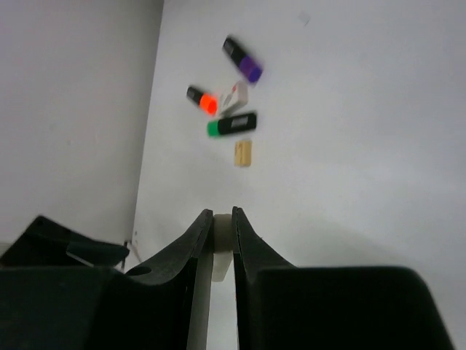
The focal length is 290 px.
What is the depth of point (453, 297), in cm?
19.4
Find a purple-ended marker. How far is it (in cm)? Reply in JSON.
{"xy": [242, 60], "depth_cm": 38.1}
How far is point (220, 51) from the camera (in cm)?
45.9
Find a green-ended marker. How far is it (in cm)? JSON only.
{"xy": [231, 124], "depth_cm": 39.9}
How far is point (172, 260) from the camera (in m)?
0.082
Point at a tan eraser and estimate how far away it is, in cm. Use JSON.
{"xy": [244, 153], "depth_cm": 37.9}
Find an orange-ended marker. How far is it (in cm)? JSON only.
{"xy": [202, 99], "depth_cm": 46.9}
